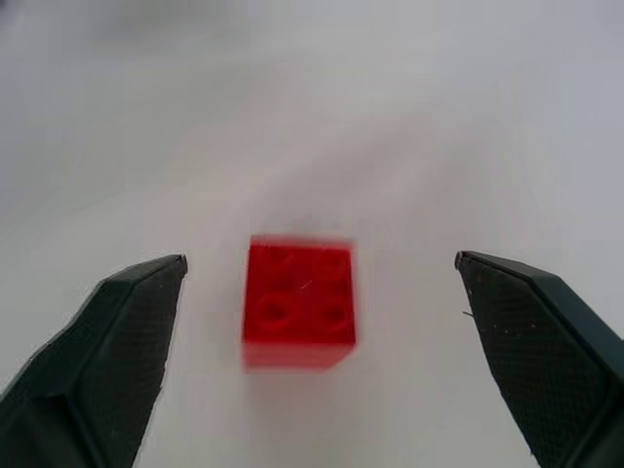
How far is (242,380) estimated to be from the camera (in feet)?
0.42

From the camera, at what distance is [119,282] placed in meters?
0.07

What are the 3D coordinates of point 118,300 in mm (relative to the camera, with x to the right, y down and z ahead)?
(-34, 12, 69)

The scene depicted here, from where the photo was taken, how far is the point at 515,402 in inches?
2.98

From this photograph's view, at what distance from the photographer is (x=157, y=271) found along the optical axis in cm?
8.5

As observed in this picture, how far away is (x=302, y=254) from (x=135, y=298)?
54 mm

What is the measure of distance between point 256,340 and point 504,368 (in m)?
0.06

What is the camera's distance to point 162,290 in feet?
0.28

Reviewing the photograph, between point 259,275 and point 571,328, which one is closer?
point 571,328

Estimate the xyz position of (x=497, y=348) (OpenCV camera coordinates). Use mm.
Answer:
(42, 25, 83)

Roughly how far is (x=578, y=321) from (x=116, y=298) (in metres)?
0.08

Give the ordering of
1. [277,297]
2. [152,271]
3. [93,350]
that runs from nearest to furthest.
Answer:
[93,350], [152,271], [277,297]

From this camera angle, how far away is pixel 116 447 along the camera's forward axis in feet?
0.21

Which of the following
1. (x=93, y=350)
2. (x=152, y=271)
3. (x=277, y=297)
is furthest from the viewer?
(x=277, y=297)

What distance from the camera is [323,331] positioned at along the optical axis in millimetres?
105

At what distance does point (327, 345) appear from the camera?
10.4 centimetres

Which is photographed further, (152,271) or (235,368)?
(235,368)

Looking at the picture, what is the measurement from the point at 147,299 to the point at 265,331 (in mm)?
37

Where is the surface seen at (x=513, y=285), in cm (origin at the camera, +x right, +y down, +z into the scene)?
(4.2, 1.1, 7.7)

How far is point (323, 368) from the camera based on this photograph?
5.12 inches

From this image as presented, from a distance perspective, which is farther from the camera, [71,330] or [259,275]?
[259,275]
